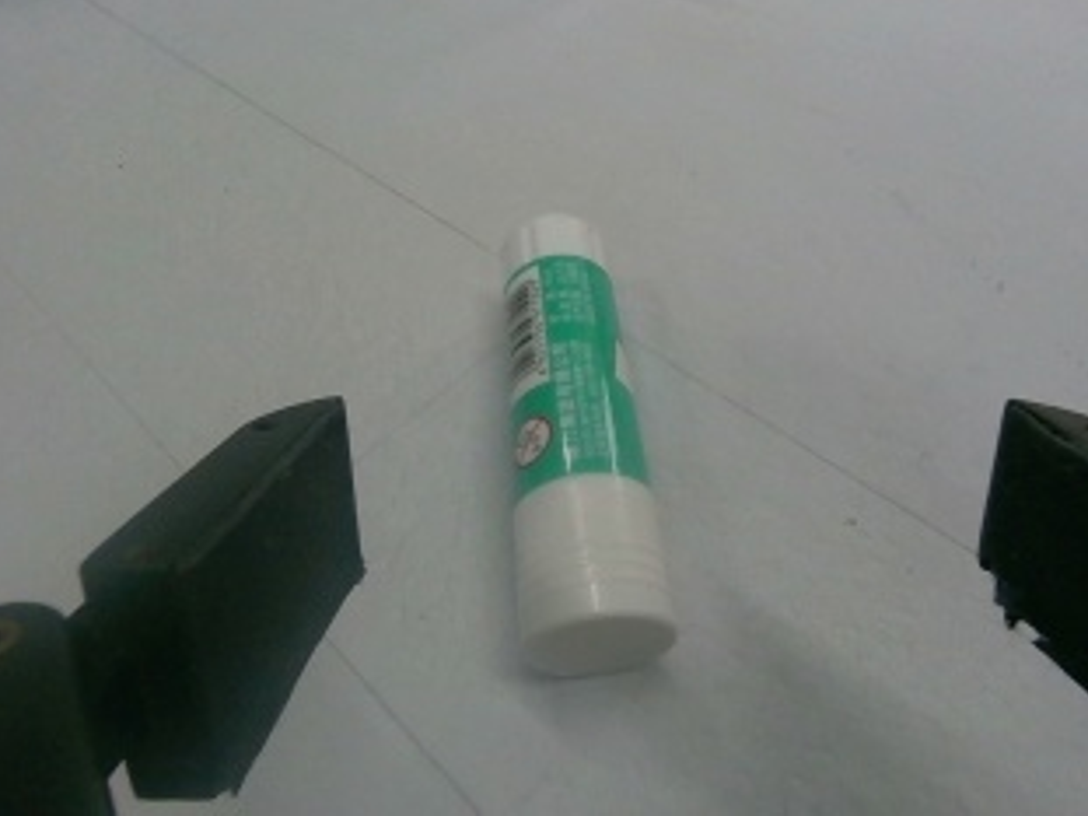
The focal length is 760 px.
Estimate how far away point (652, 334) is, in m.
0.185
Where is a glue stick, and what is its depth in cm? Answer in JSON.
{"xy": [589, 555], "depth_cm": 12.2}
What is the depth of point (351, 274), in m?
0.204
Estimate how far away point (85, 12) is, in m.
0.316
